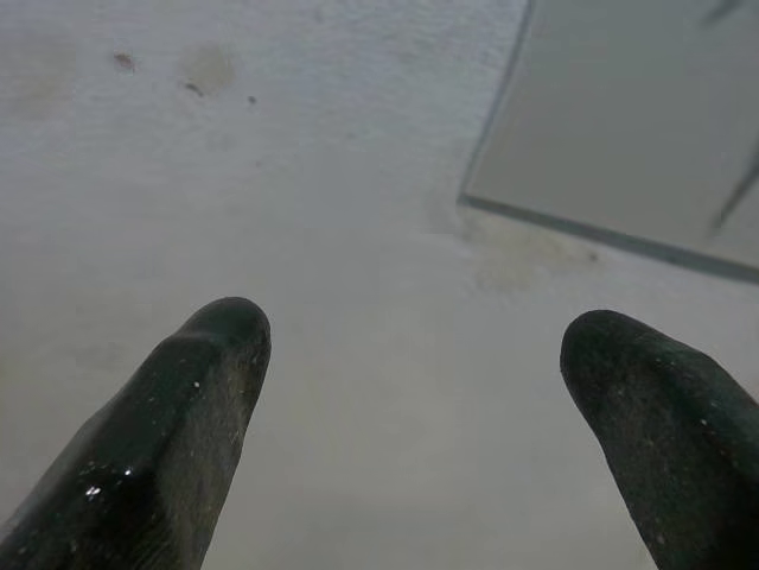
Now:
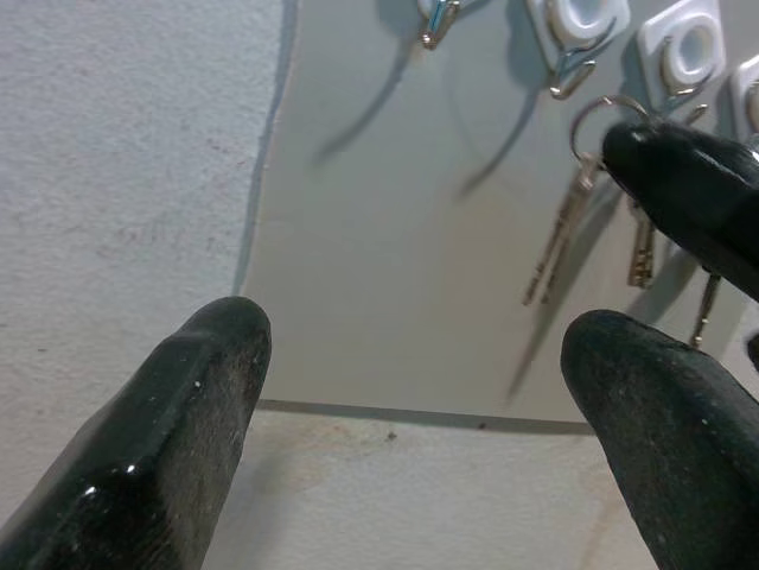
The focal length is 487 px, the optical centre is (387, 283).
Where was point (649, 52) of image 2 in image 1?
out of view
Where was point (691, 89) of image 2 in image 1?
out of view
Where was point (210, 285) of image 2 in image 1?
[478, 100]
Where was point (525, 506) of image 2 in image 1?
hidden
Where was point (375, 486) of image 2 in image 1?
[572, 301]
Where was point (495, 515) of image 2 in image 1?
hidden
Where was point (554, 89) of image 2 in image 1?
out of view
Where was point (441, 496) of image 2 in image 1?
hidden
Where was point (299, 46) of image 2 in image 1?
out of view
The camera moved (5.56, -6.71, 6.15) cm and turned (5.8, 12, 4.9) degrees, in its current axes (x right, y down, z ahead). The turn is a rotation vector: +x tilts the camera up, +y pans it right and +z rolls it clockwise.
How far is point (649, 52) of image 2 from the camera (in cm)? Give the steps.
Same point in image 1: out of view, so can't triangulate
Estimated depth ≈ 21.3 cm
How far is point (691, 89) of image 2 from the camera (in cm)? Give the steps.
Same point in image 1: out of view, so can't triangulate
Estimated depth ≈ 22.4 cm
